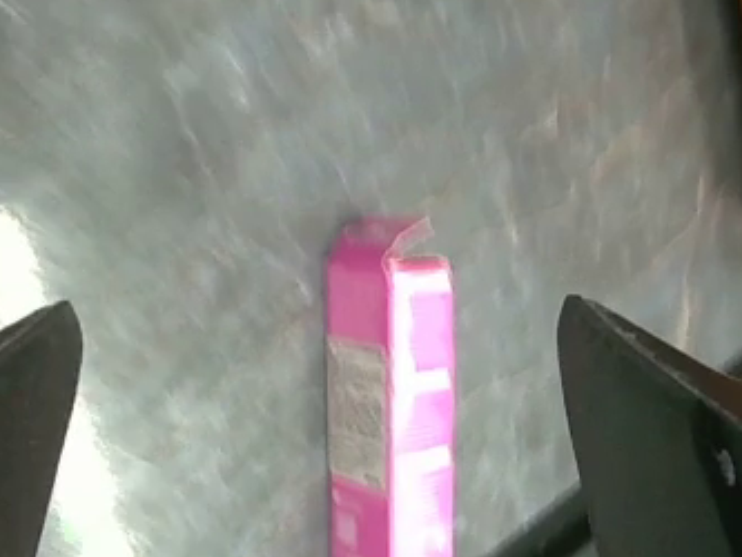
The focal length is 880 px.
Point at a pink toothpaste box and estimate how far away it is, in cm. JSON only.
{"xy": [391, 295], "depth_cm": 31.9}
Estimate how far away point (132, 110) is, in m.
0.300
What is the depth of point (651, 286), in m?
0.482
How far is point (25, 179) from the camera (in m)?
0.278
